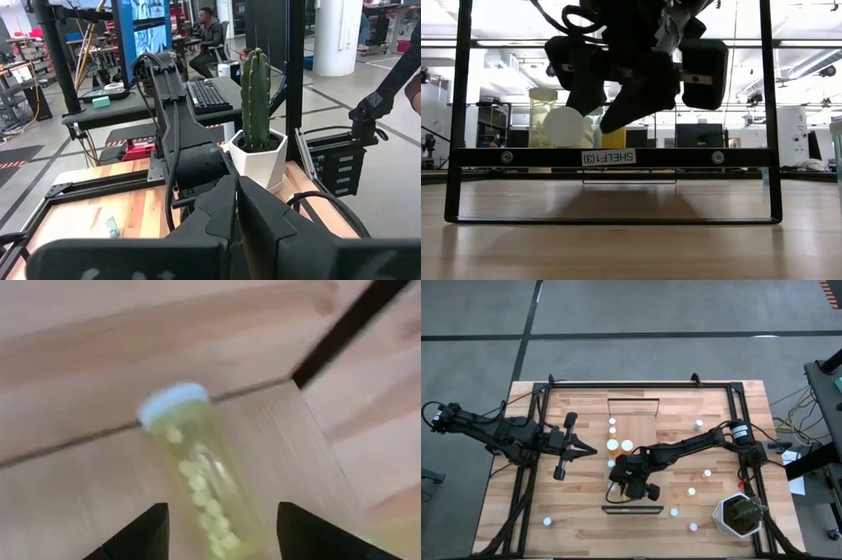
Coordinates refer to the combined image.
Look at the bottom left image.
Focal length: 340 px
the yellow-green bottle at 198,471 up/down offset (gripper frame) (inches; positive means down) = -0.4
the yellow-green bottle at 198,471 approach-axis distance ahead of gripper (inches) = 0.8
